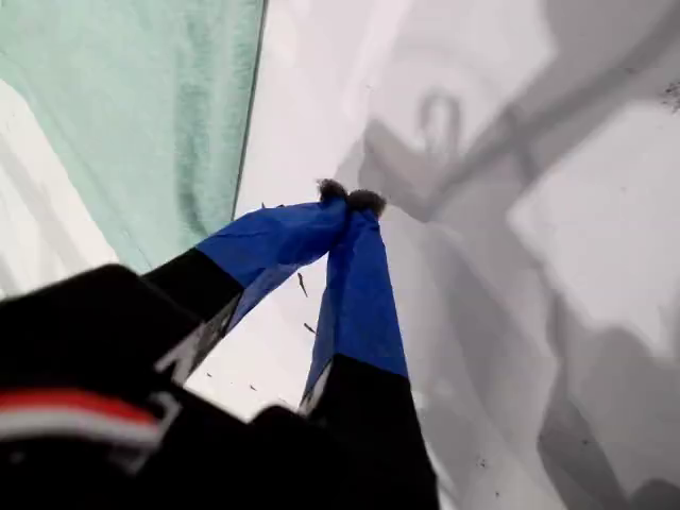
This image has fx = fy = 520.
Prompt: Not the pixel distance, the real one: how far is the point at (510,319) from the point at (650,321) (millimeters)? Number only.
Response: 43

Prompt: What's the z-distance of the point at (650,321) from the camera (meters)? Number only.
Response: 0.155

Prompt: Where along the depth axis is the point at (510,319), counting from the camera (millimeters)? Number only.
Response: 184

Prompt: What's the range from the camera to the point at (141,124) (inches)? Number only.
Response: 12.4

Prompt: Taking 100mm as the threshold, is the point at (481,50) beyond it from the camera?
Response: Yes.

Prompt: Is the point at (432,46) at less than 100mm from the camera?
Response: No.

